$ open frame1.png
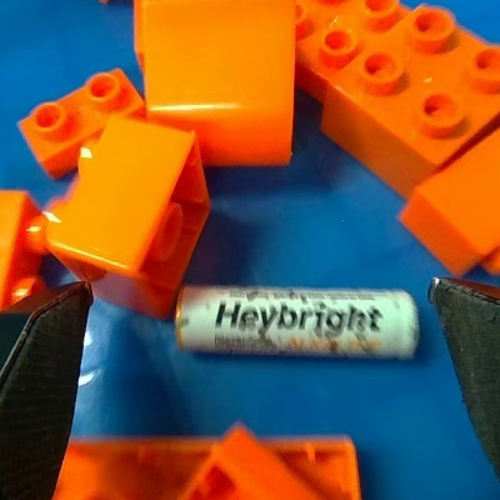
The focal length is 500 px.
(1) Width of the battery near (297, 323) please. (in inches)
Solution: 0.5
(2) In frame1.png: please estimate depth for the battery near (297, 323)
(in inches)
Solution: 4.0
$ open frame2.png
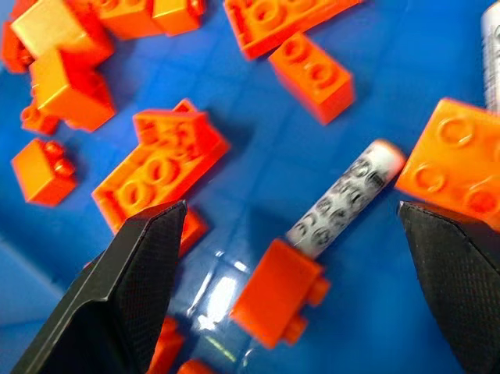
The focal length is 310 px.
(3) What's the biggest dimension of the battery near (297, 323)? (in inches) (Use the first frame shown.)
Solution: 2.0
